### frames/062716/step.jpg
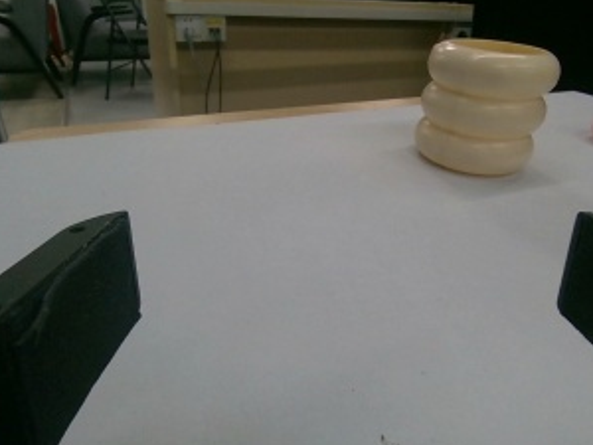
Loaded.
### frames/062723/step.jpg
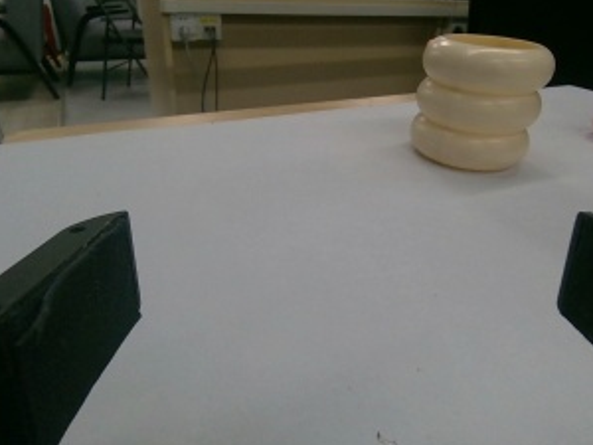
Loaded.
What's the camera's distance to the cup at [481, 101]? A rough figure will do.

Its depth is about 334 mm.

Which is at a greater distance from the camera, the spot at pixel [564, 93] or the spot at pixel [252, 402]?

My answer is the spot at pixel [564, 93].

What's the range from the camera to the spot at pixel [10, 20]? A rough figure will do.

It's roughly 2724 mm from the lens.

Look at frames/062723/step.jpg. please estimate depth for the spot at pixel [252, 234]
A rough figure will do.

Somewhere near 270 mm.

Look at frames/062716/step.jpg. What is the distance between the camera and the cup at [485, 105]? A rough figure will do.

It's 335 mm away.

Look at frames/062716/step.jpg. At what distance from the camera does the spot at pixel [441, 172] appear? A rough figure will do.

Somewhere near 372 mm.

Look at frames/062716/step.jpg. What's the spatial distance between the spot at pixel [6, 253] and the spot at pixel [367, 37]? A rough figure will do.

Approximately 1739 mm.

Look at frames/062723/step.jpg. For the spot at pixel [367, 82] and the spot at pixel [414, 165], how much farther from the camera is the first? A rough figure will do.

About 1474 mm further away.

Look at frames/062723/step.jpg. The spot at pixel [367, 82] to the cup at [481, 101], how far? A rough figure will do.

They're about 1610 mm apart.

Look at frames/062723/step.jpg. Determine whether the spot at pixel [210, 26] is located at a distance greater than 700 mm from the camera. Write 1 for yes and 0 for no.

1

